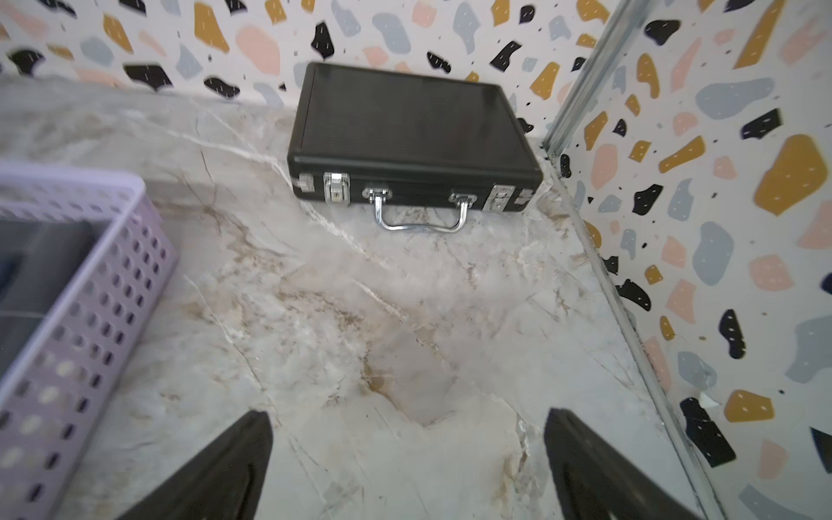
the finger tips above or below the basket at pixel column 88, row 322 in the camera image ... below
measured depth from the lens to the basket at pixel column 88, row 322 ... 191 millimeters
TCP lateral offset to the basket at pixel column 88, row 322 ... 213 millimeters left
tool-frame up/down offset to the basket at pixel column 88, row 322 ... 32 millimeters down
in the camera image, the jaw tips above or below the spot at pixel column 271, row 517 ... above
